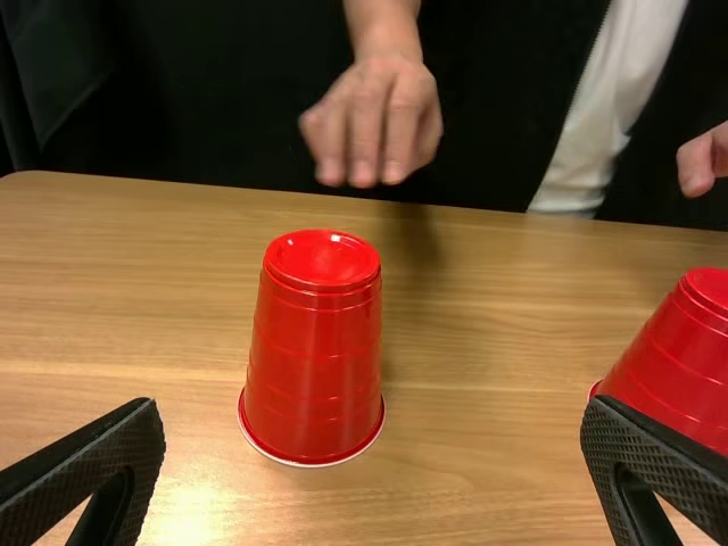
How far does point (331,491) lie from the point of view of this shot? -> 24.2 centimeters
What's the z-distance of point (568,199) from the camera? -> 67.1 centimeters
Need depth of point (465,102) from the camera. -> 61.0 centimeters
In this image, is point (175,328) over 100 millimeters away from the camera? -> yes
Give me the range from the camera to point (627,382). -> 28.1 centimeters
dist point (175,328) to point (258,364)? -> 13.4 centimeters
